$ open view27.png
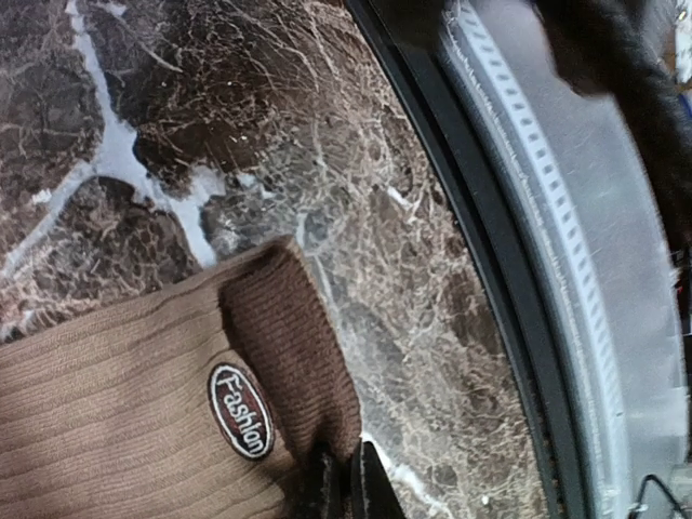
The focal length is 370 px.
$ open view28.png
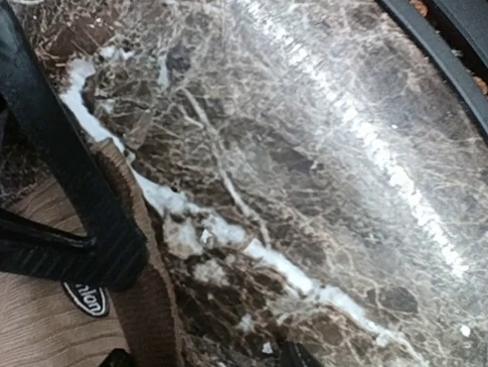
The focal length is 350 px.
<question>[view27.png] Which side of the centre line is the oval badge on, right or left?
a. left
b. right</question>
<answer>a.</answer>
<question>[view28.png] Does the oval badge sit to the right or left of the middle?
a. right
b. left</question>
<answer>b.</answer>
